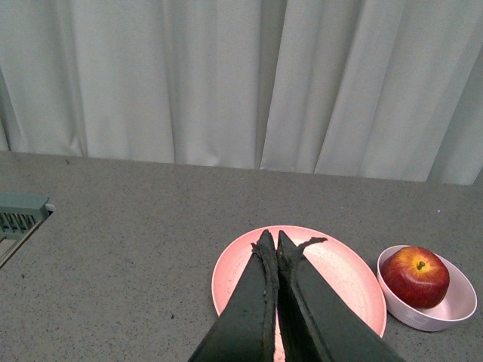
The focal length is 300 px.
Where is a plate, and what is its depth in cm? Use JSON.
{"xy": [343, 268], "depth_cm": 45.1}
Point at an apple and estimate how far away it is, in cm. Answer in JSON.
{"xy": [416, 275], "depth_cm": 37.3}
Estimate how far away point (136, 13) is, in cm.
53.0
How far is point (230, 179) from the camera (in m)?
0.66
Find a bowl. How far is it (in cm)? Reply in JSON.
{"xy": [456, 307], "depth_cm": 39.4}
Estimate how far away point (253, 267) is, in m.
0.08
